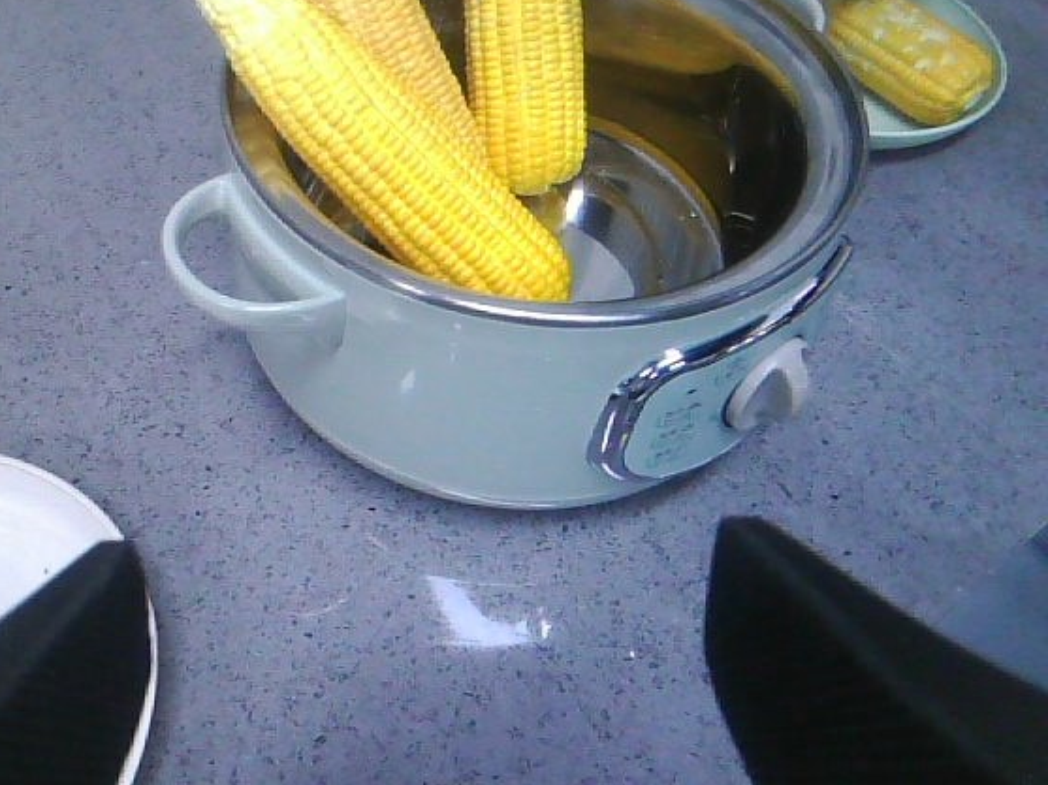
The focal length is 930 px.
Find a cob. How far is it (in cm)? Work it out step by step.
Pixel: (431, 202)
Opposite edges: (324, 180), (410, 95)
Size in the image = √((410 - 324)² + (180 - 95)²) = 121 px
True size ≈ 4.4 cm
Depth = focal length · true size / size in the image = 930 · 4.4 / 121 = 33.8 cm
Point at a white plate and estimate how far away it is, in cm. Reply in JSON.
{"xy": [890, 130], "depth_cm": 55.5}
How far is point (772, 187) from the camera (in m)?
0.385
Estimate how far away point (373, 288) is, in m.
0.295
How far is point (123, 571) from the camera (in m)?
0.106
